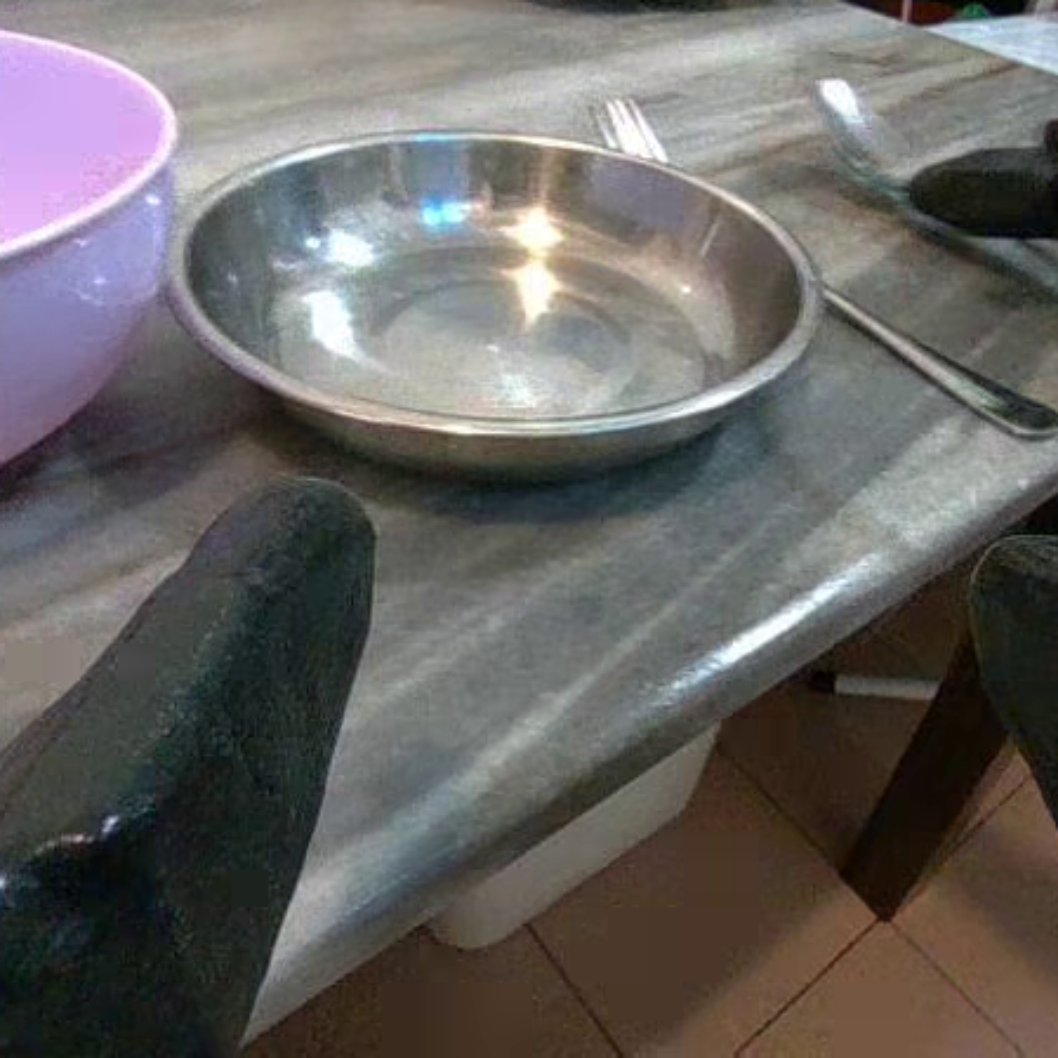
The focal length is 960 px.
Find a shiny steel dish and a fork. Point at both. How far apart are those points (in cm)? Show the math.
Shiny steel dish: at (484, 305), depth ≈ 25.9 cm
Fork: at (625, 128), depth ≈ 39.6 cm
Offset across the image ≈ 10.8 cm
Depth offset = 39.6 − 25.9 = 13.7 cm
Total distance = √(offset across the image² + depth offset²) = √(10.8² + 13.7²) = 17.4 cm
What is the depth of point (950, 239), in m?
0.347
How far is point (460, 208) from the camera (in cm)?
27.4
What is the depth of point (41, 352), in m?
0.154
